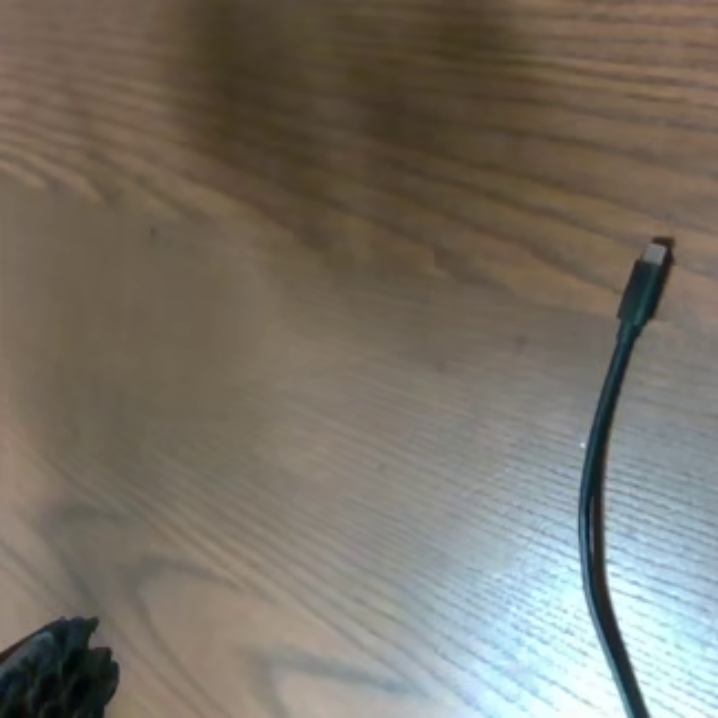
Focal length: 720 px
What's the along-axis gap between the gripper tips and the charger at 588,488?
About 6.4 inches, forward only.

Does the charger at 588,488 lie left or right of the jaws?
right

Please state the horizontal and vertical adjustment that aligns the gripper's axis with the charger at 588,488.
Move the gripper 2.4 inches to the right and 3.0 inches down.

